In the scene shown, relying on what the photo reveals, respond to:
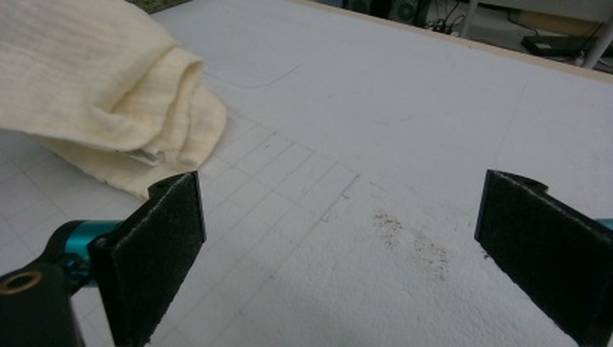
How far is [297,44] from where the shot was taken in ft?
1.228

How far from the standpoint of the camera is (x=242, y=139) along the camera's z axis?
0.249 metres

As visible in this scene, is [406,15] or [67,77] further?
[406,15]

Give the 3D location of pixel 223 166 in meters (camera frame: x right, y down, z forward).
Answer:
(-0.060, -0.004, 0.228)

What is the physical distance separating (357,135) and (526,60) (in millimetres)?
248

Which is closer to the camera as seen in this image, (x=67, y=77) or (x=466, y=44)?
(x=67, y=77)

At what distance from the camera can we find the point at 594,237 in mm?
62

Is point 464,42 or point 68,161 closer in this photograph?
point 68,161

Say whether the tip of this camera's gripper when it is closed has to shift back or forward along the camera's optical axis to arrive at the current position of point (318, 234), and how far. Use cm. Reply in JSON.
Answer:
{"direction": "forward", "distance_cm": 7.5}

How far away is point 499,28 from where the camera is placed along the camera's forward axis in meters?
2.031

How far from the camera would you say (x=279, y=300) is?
16.0 cm

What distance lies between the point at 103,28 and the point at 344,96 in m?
0.191

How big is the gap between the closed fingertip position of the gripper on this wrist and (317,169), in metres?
0.113

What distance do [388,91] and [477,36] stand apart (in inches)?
81.00

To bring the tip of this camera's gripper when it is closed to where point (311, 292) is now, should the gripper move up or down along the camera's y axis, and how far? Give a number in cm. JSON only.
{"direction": "down", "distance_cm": 5.6}

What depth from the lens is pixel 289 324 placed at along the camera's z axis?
15.2 centimetres

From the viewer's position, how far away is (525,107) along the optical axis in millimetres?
281

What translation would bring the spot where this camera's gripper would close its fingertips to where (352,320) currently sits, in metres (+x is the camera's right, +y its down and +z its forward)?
(0.014, 0.065, 0.041)

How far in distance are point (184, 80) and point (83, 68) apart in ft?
0.190

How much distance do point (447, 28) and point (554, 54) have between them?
1.937 ft

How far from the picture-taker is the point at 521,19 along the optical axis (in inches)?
81.62

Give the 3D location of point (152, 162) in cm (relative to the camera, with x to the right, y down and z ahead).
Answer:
(-10.9, -0.7, 22.2)

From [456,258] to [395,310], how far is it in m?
0.049

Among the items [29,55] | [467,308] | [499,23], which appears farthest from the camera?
[499,23]

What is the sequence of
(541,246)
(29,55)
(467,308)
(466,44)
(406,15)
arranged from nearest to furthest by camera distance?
(541,246)
(467,308)
(29,55)
(466,44)
(406,15)

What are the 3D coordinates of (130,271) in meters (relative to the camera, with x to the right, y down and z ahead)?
(-0.034, 0.019, 0.061)

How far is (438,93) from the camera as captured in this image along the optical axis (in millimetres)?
298
